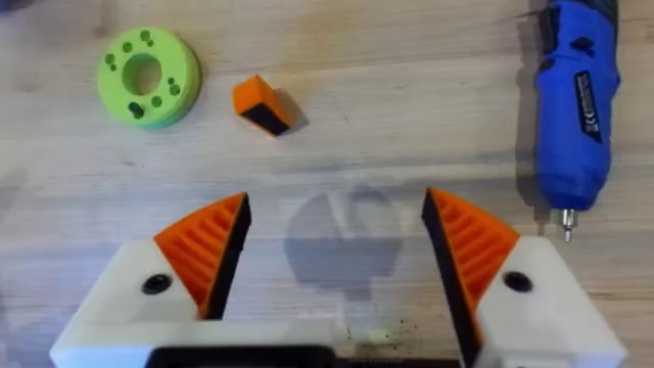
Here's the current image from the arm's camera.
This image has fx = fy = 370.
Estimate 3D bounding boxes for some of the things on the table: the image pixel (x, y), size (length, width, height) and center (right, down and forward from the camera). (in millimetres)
- orange block: [254, 100]; [26, 24, 89]; [-44, -55, 284] mm
- green plastic ring: [177, 91]; [91, 86, 23]; [-157, -93, 334] mm

